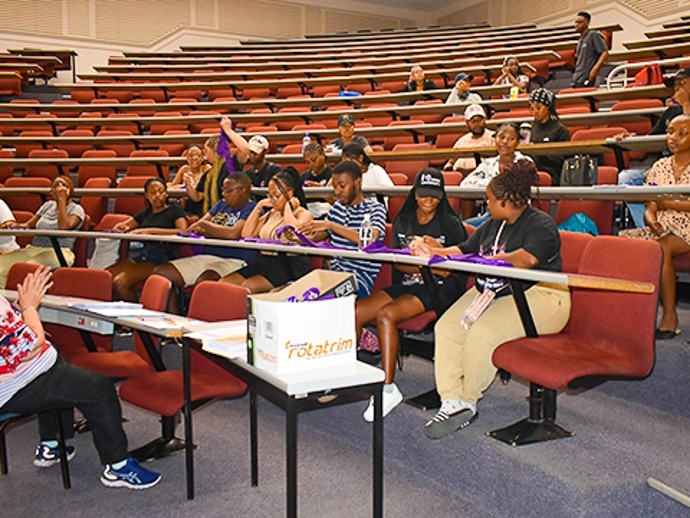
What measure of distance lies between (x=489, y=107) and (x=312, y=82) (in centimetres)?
444

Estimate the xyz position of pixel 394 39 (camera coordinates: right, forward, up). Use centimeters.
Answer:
(103, 1363, 453)

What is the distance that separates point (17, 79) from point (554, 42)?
8739 millimetres

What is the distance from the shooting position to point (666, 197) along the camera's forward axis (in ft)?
9.40

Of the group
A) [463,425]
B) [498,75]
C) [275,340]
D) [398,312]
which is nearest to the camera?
[275,340]

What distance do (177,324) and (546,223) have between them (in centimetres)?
150

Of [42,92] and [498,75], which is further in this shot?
[42,92]

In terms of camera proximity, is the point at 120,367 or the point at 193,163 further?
the point at 193,163

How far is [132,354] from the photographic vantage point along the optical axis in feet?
10.7

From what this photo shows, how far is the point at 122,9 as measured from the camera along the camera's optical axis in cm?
1458

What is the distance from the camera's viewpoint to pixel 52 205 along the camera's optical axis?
17.5ft

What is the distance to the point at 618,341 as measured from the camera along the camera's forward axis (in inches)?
91.5

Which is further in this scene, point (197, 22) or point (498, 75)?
point (197, 22)

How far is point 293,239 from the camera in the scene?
3.62 meters

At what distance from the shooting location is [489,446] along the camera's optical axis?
7.40ft

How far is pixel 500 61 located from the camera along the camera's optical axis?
9.47m

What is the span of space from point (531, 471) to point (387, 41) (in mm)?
12629

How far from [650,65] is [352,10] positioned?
39.7 ft

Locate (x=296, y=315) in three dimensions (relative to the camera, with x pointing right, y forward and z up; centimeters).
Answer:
(-13, 184, -16)

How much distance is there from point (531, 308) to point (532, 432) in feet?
1.66

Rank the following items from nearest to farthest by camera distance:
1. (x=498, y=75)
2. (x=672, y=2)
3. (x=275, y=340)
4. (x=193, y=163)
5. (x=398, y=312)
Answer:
(x=275, y=340)
(x=398, y=312)
(x=193, y=163)
(x=498, y=75)
(x=672, y=2)

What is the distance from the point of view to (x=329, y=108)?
28.7 feet

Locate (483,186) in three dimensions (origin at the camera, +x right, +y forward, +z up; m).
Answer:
(0.84, 3.96, 0.44)
